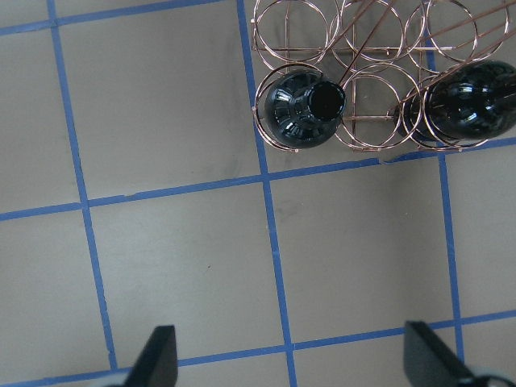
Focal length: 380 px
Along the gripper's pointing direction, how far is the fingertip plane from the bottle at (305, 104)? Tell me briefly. Approx. 130 millimetres.
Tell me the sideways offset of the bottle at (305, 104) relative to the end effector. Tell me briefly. Maybe 21 millimetres right.
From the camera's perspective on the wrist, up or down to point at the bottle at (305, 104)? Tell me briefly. Camera frame says up.
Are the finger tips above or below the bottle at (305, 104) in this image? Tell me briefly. In the image, the finger tips are below the bottle at (305, 104).
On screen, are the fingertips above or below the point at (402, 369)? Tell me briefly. The fingertips appear above the point at (402, 369) in the photo.
